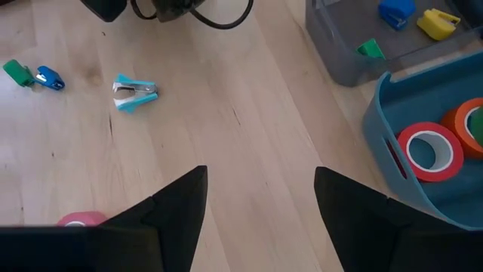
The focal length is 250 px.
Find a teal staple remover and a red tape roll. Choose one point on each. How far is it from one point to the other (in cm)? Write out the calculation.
Teal staple remover: at (143, 88), depth ≈ 32.4 cm
Red tape roll: at (428, 131), depth ≈ 25.3 cm
Offset across the image ≈ 32.9 cm
Depth offset = 32.4 - 25.3 = 7.1 cm
Total distance = √(offset across the image² + depth offset²) = √(32.9² + 7.1²) = 33.7 cm
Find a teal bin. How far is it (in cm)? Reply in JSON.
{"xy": [413, 100], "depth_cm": 28.5}
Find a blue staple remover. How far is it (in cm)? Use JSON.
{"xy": [396, 15], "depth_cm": 29.8}
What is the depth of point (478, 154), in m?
0.248
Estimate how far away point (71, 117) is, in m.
0.342
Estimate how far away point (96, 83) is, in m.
0.351
